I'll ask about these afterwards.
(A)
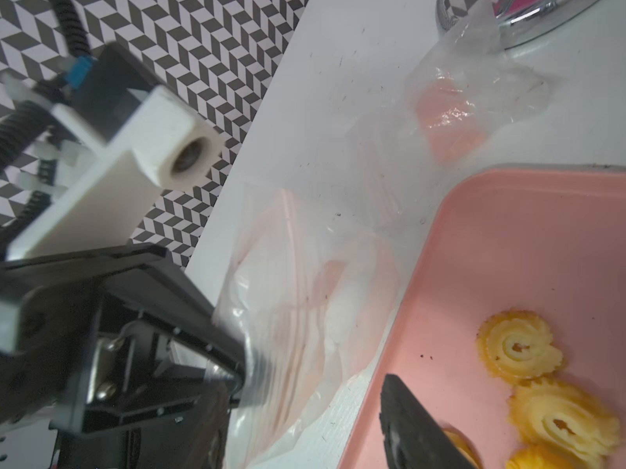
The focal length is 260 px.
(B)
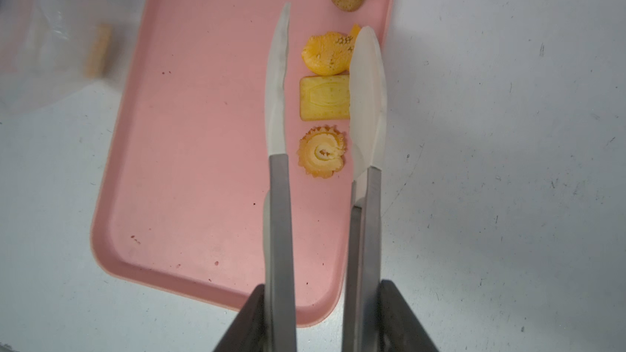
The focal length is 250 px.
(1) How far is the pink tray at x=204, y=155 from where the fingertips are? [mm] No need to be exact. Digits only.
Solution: 167
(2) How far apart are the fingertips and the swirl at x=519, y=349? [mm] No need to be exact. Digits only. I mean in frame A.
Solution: 145
